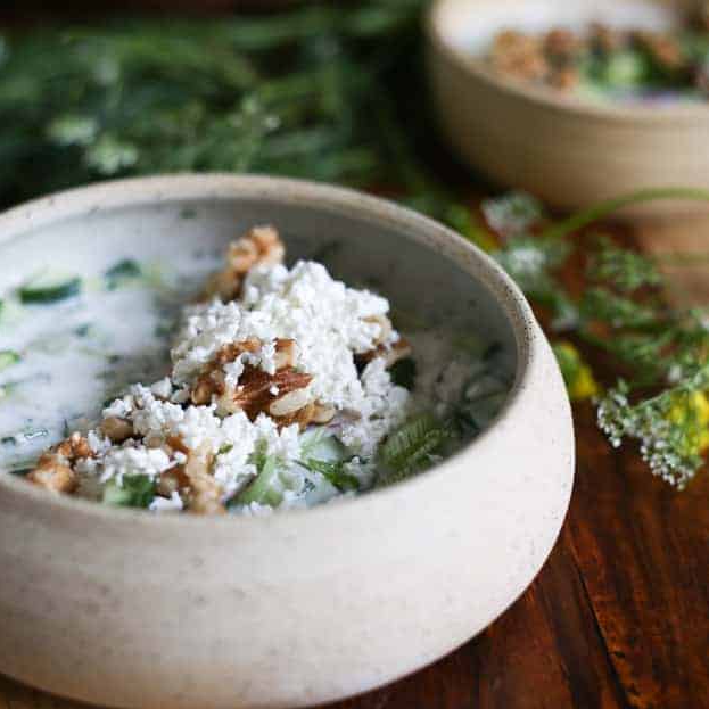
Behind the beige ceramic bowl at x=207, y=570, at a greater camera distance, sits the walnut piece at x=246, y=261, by 95 millimetres.
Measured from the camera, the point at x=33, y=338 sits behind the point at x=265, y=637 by 88 millimetres.
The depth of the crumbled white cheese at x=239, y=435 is 422 millimetres.
